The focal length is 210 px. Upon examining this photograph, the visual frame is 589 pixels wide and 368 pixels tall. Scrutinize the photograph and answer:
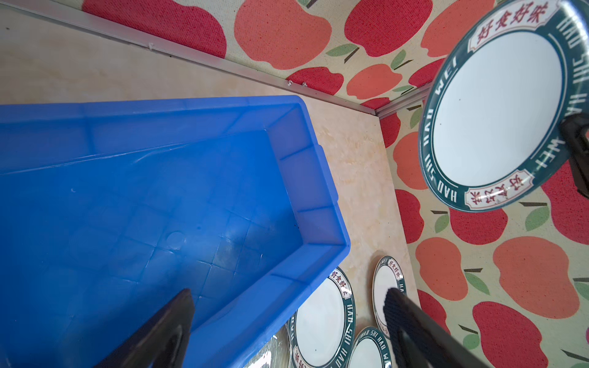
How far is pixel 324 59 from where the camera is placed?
0.454 metres

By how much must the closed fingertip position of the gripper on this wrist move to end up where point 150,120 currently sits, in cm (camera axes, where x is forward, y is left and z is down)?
(9.8, 12.9, -10.2)

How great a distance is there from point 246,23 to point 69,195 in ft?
1.036

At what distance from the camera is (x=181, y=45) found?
0.332 meters

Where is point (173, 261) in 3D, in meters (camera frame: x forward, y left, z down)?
(0.245, 0.139, 0.090)

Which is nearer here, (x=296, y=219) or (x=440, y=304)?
(x=296, y=219)

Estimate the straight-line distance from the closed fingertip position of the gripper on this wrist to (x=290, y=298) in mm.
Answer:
175

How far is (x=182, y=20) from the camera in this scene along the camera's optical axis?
301 millimetres

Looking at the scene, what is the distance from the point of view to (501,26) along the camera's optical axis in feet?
0.530

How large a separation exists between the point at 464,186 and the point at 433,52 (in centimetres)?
46.0

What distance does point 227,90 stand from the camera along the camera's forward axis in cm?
35.1

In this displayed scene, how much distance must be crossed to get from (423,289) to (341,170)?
1.787ft

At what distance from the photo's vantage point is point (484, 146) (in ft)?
0.694

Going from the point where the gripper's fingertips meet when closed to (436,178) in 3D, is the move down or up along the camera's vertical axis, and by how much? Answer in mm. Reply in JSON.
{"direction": "up", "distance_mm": 52}

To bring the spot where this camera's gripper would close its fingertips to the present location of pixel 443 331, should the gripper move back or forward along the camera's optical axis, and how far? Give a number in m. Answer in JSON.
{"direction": "back", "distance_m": 0.027}

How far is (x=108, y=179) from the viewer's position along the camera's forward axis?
21.9cm

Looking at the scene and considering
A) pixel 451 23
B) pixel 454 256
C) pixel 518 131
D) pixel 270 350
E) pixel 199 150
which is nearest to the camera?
pixel 518 131

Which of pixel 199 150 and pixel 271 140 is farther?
pixel 271 140

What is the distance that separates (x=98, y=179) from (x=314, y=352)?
1.310 ft

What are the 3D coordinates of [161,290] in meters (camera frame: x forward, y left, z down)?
(0.232, 0.145, 0.117)

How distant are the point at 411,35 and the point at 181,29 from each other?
451mm

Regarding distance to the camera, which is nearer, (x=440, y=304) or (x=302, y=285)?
(x=302, y=285)

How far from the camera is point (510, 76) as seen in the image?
0.609ft

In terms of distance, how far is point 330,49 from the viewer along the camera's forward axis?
428 mm

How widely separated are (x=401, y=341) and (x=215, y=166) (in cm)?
28.1

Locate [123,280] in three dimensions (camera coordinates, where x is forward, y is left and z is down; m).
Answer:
(0.213, 0.173, 0.097)

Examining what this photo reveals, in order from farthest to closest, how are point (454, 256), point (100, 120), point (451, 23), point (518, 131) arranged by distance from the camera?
point (454, 256) > point (451, 23) > point (518, 131) > point (100, 120)
